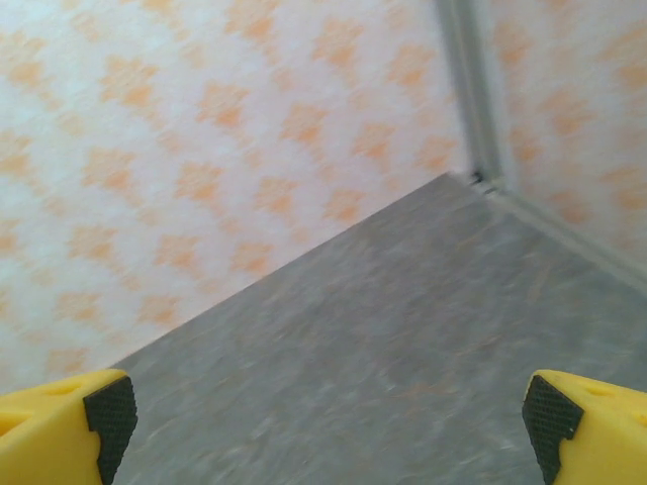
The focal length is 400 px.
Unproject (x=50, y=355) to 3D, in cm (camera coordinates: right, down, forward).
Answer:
(-36.5, 15.2, 51.4)

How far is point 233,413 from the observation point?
398 mm

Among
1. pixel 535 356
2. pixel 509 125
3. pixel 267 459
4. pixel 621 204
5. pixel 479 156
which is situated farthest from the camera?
pixel 479 156

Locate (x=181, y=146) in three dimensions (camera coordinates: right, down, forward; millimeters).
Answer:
(-163, -104, 438)

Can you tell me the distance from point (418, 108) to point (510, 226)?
18.7 centimetres

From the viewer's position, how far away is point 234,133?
449 mm

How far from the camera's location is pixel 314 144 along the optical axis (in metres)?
0.484

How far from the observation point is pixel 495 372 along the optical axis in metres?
0.323

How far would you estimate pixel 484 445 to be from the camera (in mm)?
286

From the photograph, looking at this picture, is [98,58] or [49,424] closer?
[49,424]

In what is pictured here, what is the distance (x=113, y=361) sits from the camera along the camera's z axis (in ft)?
1.786

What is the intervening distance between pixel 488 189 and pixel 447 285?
178 mm

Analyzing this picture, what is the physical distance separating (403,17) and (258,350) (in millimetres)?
409

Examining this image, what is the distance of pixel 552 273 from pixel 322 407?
0.249 m

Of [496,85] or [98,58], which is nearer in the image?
[98,58]

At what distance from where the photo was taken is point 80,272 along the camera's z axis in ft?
1.553

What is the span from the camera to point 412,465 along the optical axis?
29.6 cm
